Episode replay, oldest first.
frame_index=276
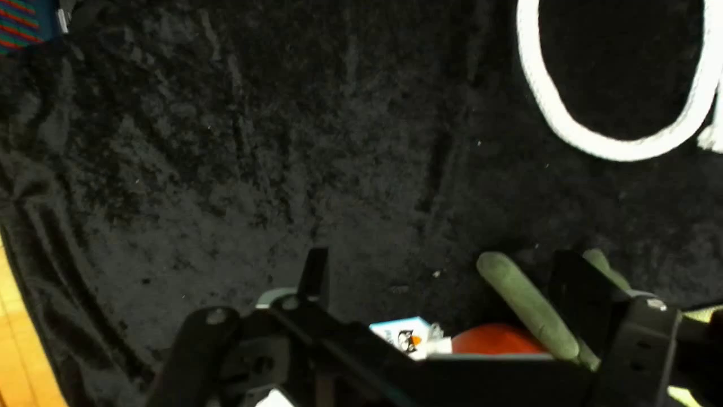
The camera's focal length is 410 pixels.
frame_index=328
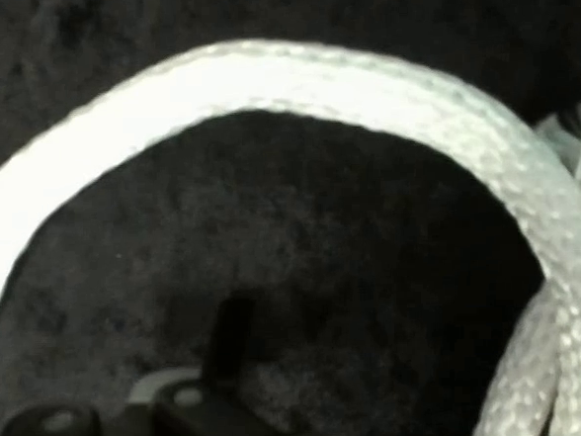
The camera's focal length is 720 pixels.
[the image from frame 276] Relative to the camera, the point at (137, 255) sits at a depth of 0.333 m.
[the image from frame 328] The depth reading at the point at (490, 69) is 0.144 m.
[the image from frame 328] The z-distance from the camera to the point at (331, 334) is 0.162 m.
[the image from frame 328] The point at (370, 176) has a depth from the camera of 0.152 m.
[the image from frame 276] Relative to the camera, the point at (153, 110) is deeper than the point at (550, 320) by 0.084 m.
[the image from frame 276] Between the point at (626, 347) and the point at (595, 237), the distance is 0.231 m.
